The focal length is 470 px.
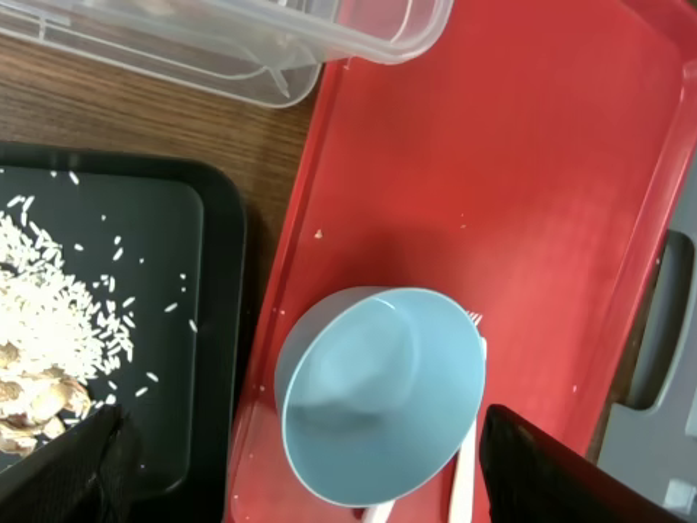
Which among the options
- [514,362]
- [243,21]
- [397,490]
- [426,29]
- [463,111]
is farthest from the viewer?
[514,362]

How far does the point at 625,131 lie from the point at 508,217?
11.8 centimetres

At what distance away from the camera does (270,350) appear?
25.4cm

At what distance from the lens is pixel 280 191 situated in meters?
0.241

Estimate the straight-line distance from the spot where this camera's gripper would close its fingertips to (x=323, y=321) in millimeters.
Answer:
136

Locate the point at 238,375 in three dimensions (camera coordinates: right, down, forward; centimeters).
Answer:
(-5.9, 6.1, 24.7)

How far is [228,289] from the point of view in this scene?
0.210 m

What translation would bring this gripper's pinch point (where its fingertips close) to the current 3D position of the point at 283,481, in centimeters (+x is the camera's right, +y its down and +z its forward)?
(-3.0, 9.7, 18.2)

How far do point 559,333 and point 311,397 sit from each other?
204mm

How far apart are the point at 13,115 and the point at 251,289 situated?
0.426ft

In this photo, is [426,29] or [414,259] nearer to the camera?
[426,29]

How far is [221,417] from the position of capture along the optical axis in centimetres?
22.1

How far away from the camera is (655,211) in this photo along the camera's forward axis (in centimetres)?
37.5

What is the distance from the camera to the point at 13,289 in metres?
0.186

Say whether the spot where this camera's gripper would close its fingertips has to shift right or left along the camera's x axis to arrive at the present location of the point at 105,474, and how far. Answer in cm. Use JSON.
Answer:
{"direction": "left", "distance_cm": 3.4}

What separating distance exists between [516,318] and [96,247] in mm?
270

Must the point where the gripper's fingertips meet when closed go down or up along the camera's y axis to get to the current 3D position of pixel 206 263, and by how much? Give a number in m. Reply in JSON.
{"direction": "up", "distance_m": 0.033}

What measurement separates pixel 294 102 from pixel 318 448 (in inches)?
7.03

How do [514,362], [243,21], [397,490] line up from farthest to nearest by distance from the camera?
1. [514,362]
2. [397,490]
3. [243,21]

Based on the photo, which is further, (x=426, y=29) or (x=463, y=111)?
(x=463, y=111)

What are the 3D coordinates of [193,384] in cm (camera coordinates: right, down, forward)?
(-8.0, 6.3, 23.7)

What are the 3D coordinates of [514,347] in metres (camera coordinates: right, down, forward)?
(0.117, 0.061, 0.344)

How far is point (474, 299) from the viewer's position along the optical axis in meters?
0.316

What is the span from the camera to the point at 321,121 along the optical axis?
0.238 m

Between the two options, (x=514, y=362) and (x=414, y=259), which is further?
(x=514, y=362)

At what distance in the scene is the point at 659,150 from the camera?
1.216ft

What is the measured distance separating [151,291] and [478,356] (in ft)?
0.580
